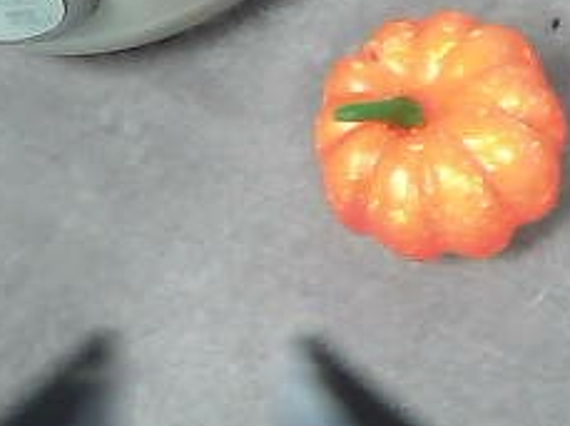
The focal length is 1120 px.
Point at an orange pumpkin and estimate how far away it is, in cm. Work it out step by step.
Pixel: (441, 125)
Edge pixels: (314, 135), (566, 135)
Apparent size = 566 − 314 = 252 px
Real size ≈ 8.0 cm
Depth = focal length × real size ÷ apparent size = 1120 × 8.0 ÷ 252 = 35.6 cm
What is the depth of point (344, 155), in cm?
36.2
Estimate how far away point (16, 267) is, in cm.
44.3
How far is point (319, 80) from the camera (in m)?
0.433
